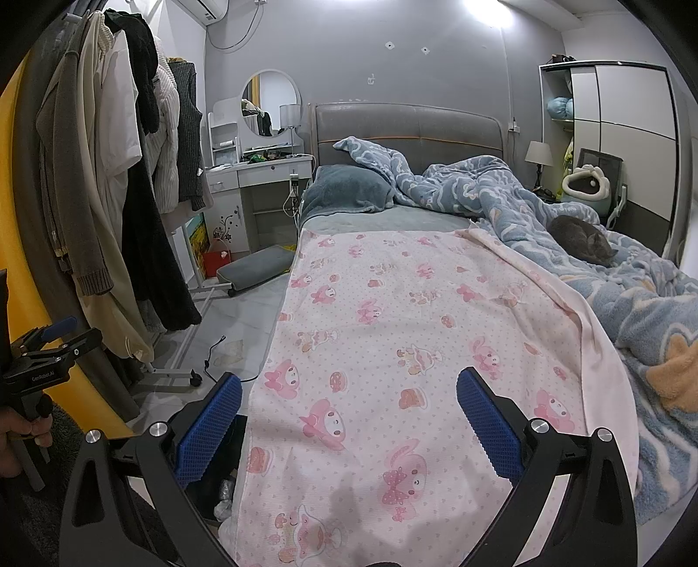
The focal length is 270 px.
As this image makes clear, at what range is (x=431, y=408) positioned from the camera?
263mm

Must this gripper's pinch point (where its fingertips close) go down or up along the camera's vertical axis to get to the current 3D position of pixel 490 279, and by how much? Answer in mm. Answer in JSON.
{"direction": "up", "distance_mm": 66}

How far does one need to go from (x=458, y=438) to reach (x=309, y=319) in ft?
0.95

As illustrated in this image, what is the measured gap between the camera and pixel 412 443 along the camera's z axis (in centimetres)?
22.6

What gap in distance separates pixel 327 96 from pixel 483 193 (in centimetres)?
148.0

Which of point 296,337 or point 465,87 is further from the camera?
point 465,87

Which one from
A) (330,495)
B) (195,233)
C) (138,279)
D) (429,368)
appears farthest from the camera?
(195,233)

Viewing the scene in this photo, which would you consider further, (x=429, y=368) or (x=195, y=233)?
(x=195, y=233)

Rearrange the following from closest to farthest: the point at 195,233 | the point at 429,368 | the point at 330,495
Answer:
the point at 330,495, the point at 429,368, the point at 195,233

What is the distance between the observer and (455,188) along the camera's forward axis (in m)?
0.93

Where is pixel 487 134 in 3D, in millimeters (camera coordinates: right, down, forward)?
(1094, -1254, 1616)

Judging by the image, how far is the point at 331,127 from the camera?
1.55 meters

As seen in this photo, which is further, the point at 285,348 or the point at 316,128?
the point at 316,128

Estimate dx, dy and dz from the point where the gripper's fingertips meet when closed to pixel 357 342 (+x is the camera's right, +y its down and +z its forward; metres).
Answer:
(0.011, 0.030, 0.240)

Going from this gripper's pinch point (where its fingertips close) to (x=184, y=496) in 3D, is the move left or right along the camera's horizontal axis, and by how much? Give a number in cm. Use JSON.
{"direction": "left", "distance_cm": 3.9}

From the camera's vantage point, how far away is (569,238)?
616 millimetres

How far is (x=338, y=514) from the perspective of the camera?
0.17 m

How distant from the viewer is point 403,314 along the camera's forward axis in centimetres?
42.4

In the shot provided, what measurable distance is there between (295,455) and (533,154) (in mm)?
2618

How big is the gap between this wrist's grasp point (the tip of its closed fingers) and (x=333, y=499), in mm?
146

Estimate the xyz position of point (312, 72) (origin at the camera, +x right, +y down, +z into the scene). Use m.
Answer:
(-0.259, -1.607, 1.439)

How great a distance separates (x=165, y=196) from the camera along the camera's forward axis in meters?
0.87

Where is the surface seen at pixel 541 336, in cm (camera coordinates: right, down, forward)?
(29.5, 6.5, 33.0)

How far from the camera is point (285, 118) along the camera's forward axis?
56.91 inches

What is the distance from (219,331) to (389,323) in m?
0.98

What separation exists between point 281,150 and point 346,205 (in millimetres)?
960

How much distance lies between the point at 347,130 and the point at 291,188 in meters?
0.57
